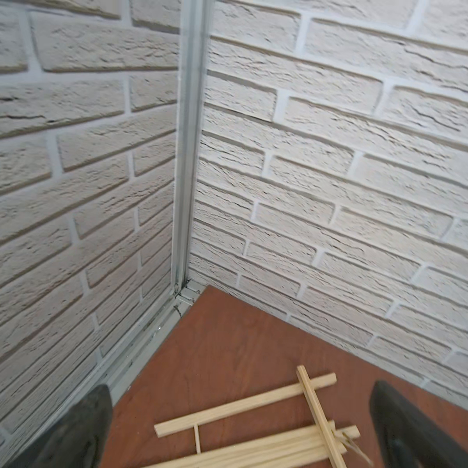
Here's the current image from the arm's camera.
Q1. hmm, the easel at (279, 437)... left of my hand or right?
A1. right

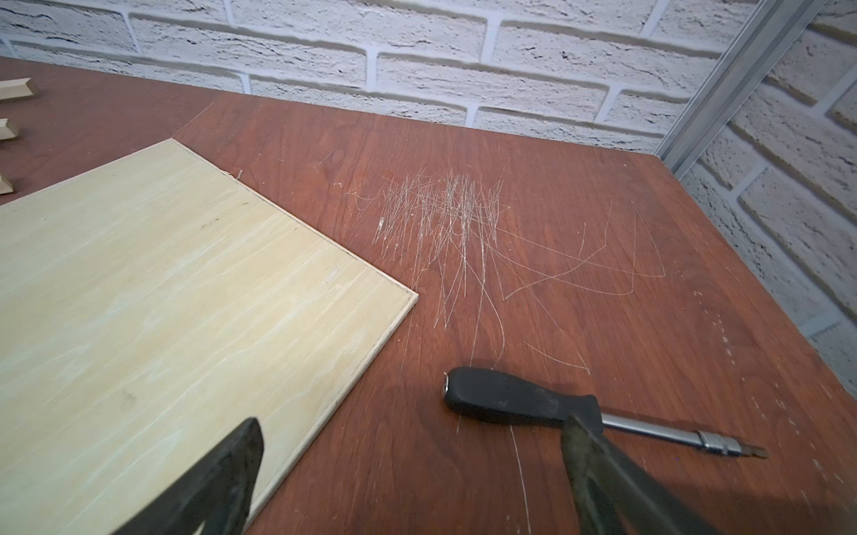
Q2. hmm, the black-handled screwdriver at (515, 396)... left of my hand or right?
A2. right

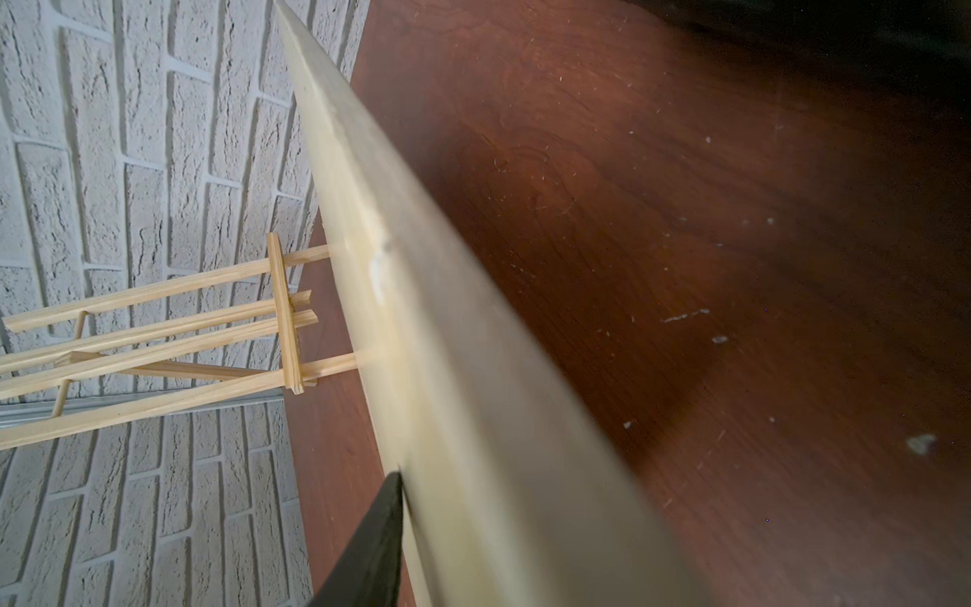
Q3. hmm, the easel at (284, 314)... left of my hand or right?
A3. left

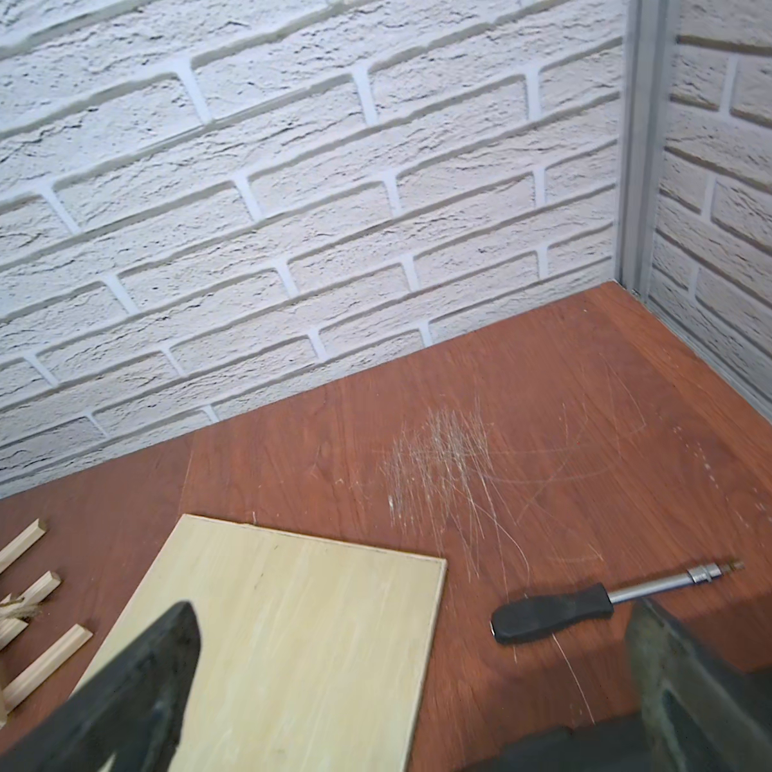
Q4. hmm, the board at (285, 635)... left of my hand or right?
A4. left

